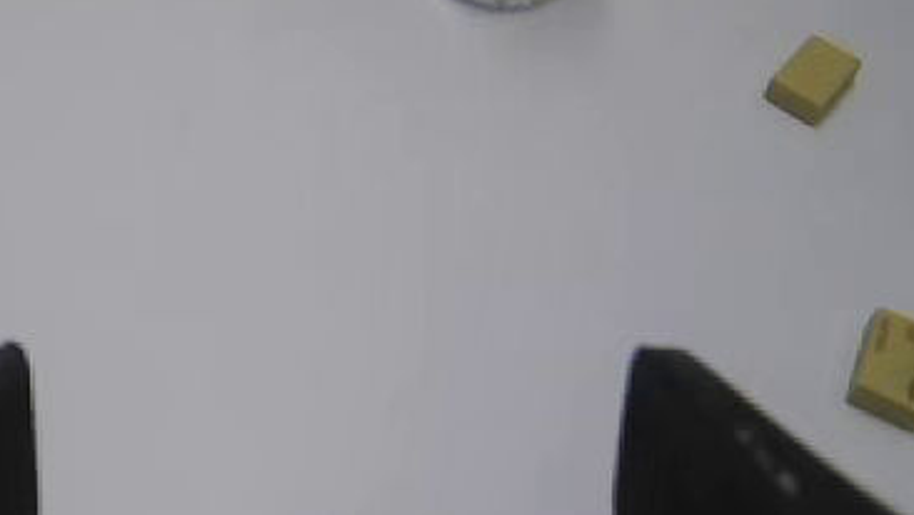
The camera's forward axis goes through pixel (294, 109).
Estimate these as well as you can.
Give the position of the small yellow eraser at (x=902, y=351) in the camera frame (x forward, y left, z up), in millimeters.

386, -190, -77

